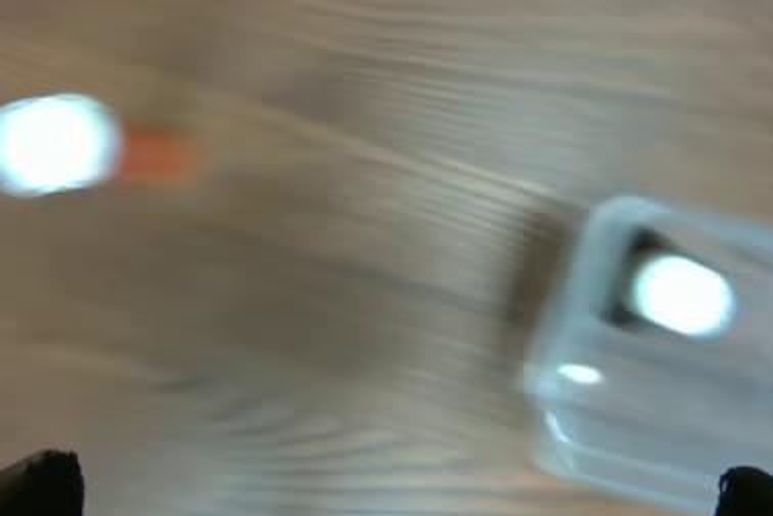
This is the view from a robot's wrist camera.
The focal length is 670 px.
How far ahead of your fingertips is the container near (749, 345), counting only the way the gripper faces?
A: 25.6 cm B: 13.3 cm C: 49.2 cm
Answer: A
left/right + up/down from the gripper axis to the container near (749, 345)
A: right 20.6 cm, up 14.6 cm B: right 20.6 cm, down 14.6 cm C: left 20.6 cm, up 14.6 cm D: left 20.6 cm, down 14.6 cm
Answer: B
